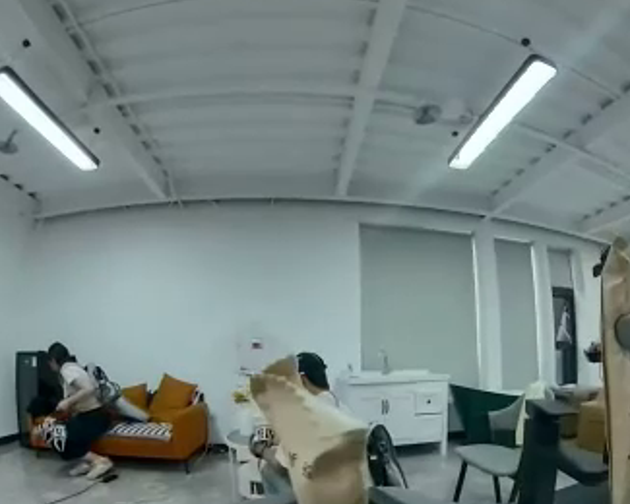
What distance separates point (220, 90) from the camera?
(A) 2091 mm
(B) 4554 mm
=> (A)
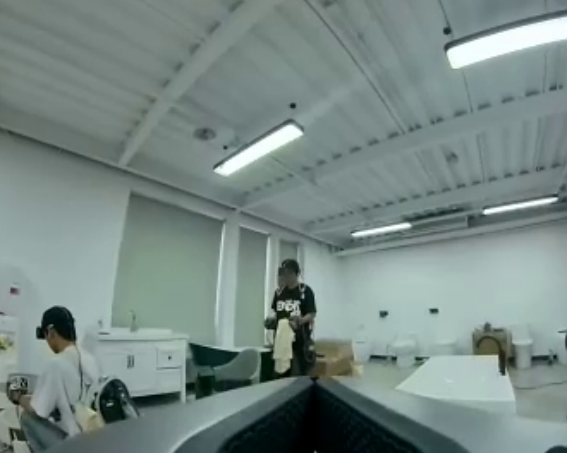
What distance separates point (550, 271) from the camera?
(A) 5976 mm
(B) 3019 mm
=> (B)
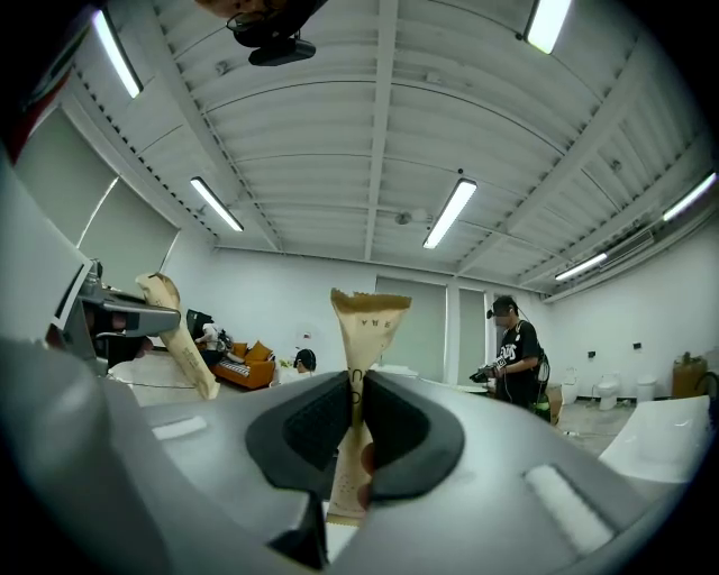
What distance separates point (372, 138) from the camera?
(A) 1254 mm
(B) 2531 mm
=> (A)
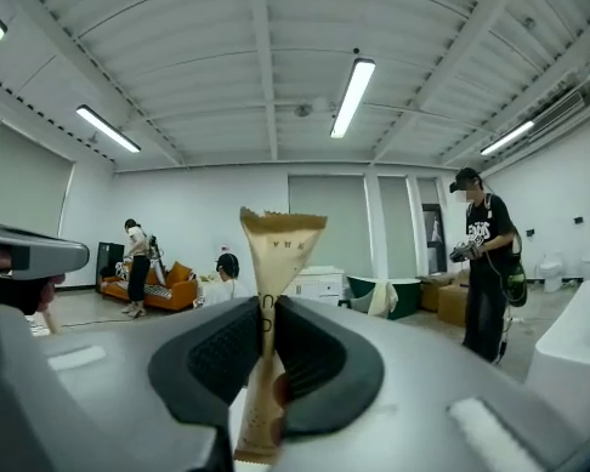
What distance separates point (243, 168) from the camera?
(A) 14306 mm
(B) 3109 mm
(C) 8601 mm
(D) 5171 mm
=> (B)
